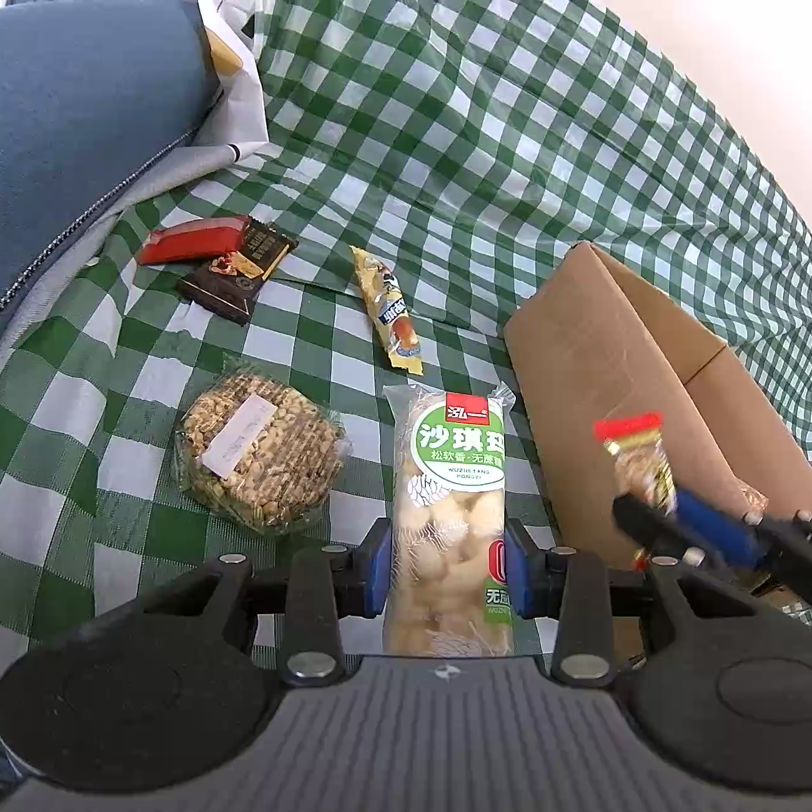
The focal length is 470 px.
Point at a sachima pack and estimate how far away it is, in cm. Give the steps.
Location: (448, 500)
Endpoints: (392, 519), (505, 519)
Apparent size = 505 − 392 = 113 px
Physical size ≈ 3.7 cm
Distance from the camera = focal length × physical size / apparent size = 470 × 3.7 / 113 = 15.4 cm
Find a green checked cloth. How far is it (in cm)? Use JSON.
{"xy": [526, 157], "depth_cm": 55.5}
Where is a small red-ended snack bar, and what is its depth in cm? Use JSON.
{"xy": [635, 463], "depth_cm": 18.5}
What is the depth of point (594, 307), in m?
0.360
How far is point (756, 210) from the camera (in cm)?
70.0
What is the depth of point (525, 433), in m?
0.387
